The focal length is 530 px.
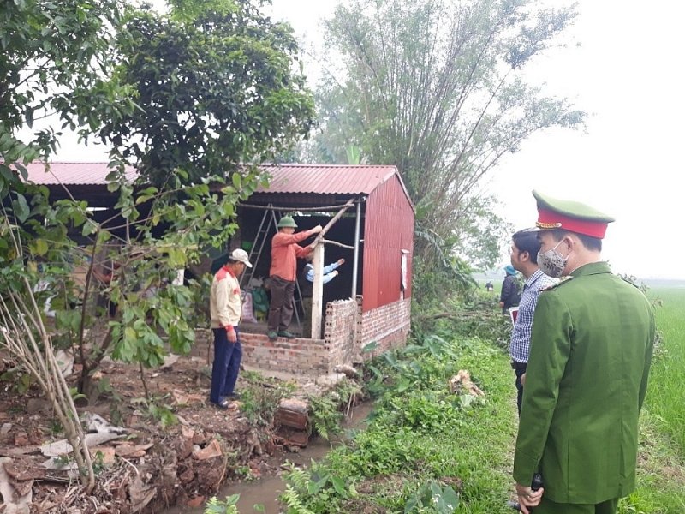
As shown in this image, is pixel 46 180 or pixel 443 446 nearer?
pixel 443 446

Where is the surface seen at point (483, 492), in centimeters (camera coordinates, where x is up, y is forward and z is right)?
(-169, 379, 101)

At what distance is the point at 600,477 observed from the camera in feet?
7.08

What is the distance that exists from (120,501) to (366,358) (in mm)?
5249

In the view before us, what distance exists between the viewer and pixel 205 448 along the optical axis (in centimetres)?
501

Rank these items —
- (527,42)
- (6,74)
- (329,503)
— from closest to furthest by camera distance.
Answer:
(329,503) < (6,74) < (527,42)

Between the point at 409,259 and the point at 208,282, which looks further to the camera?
the point at 409,259

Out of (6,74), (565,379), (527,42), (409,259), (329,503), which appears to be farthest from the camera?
(527,42)

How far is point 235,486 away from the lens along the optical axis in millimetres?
5043

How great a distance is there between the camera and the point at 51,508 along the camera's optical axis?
12.0 ft

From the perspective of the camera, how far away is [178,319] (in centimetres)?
468

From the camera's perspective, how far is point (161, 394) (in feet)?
19.7

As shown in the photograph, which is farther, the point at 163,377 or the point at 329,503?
the point at 163,377

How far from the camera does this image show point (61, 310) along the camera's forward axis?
192 inches

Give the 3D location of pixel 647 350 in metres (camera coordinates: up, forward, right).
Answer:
(-0.42, 2.34, 1.35)

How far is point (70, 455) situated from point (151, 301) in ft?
4.38

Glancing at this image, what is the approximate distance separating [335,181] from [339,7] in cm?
986

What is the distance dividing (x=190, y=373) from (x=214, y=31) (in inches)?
208

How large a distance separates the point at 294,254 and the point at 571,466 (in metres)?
5.94

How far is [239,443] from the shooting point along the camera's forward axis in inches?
213

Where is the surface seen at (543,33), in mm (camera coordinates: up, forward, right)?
(6647, 15727, 5984)

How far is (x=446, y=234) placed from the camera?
16969 millimetres

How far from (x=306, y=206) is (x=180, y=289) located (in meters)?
4.12
